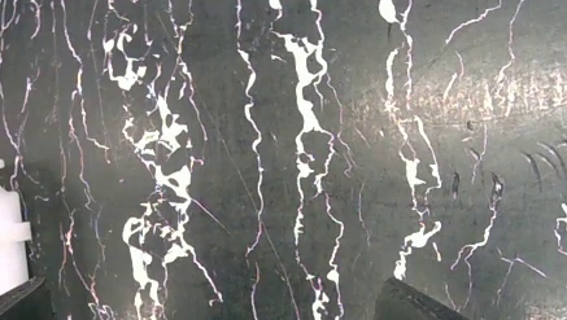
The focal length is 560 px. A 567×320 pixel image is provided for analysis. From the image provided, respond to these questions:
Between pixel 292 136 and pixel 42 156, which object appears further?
pixel 42 156

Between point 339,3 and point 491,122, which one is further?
point 339,3

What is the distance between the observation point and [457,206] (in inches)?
13.19

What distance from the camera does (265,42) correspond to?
371 millimetres

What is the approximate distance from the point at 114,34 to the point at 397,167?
0.722 feet

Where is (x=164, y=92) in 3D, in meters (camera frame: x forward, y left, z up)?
(0.393, 0.084, 0.047)

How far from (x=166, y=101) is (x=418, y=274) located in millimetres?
201

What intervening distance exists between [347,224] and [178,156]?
0.411ft

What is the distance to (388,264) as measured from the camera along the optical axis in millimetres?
346

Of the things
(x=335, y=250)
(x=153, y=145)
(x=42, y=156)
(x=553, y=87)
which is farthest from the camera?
(x=42, y=156)

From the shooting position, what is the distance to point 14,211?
422mm

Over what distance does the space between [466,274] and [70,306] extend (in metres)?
0.287

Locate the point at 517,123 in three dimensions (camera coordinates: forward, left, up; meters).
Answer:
(0.327, -0.127, 0.019)

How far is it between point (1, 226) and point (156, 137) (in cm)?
13.9

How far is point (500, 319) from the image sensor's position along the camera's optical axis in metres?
0.327

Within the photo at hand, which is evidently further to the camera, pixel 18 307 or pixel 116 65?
pixel 116 65

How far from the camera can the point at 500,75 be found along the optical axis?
33.1 cm

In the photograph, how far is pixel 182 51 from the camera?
15.31 inches

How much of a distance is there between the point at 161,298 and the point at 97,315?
0.193 ft

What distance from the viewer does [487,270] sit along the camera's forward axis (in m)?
0.330

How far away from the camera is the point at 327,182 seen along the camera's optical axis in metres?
0.358

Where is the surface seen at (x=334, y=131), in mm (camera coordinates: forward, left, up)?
(357, -30, 17)

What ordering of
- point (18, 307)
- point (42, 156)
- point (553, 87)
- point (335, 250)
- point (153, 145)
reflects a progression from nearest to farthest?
point (18, 307), point (553, 87), point (335, 250), point (153, 145), point (42, 156)
